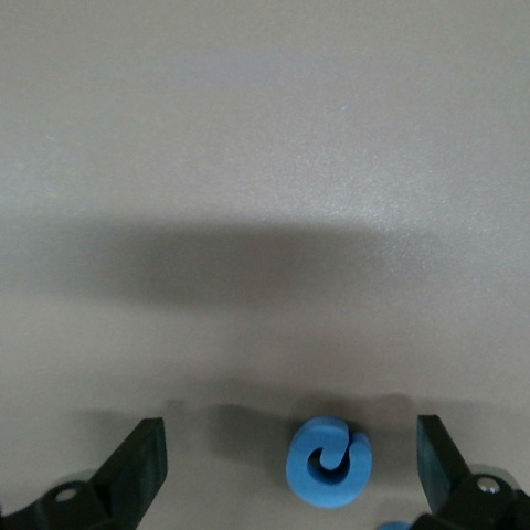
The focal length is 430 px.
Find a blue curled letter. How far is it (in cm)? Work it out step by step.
Position in the image: (331, 483)
Opposite edges: (315, 505), (343, 420)
Span in pixels = √((343 − 315)² + (505 − 420)²) = 89 px
Real span ≈ 3.3 cm
Depth = focal length × real span / span in pixels = 430 × 3.3 / 89 = 15.9 cm
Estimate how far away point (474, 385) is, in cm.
16.4
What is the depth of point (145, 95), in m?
0.157
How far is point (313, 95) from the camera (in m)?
0.157
